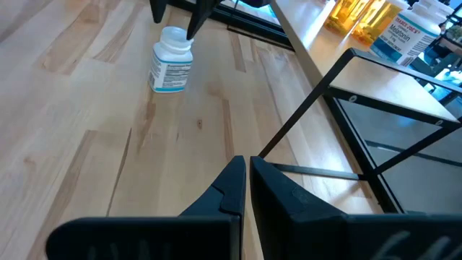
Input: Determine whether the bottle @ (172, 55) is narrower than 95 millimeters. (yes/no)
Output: yes
